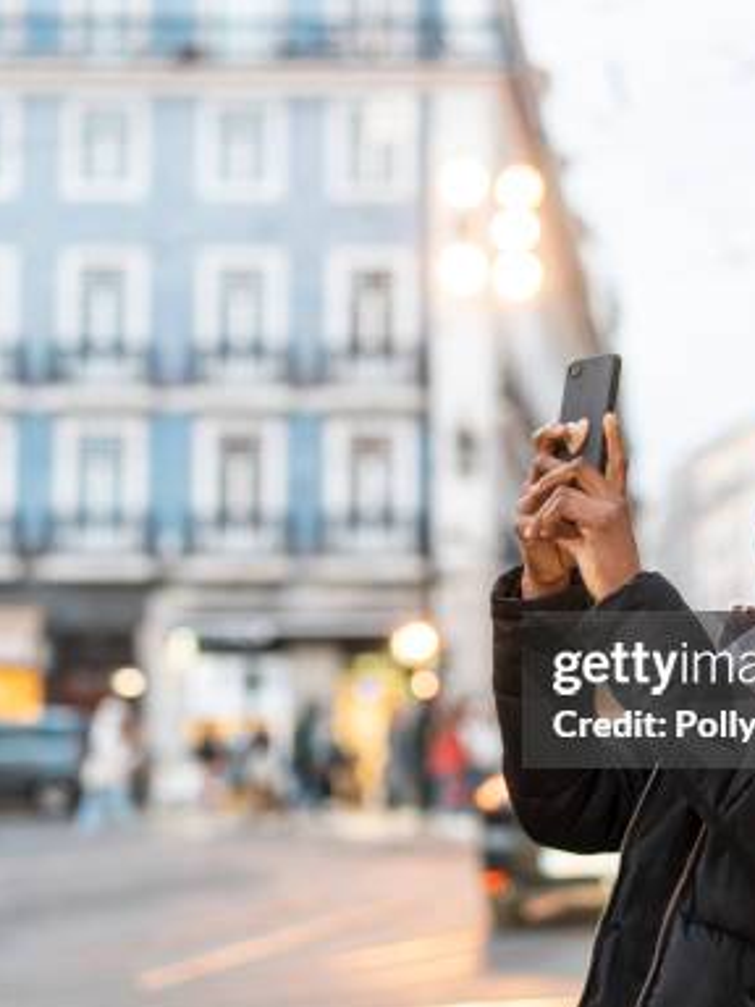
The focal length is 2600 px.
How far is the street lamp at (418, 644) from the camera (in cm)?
1504.3
